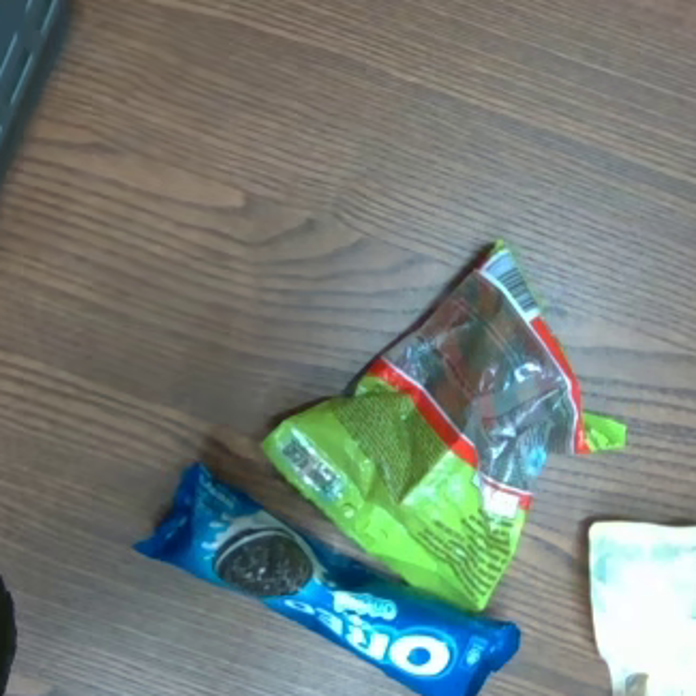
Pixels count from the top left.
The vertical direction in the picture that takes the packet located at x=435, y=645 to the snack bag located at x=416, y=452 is up.
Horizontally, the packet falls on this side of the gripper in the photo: right
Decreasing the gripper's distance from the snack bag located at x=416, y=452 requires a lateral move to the right.
